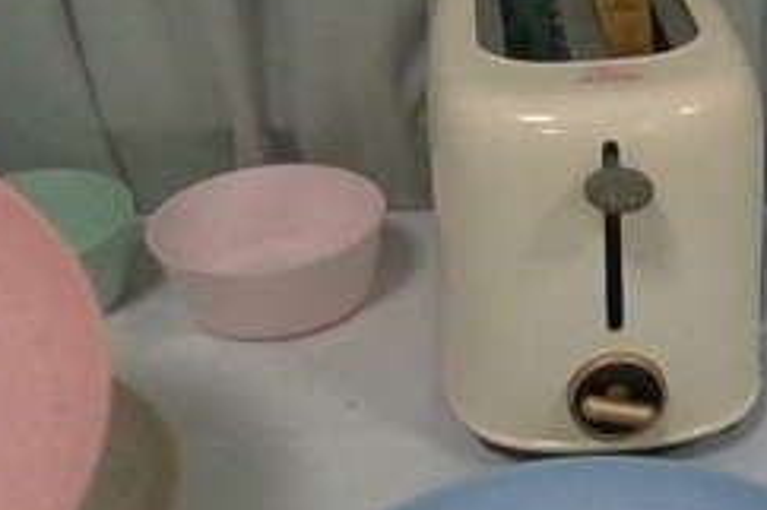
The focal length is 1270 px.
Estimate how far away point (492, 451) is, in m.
0.53
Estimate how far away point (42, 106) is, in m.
0.67
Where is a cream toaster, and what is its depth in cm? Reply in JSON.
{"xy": [600, 175], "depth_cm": 44.2}
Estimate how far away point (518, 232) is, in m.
0.46
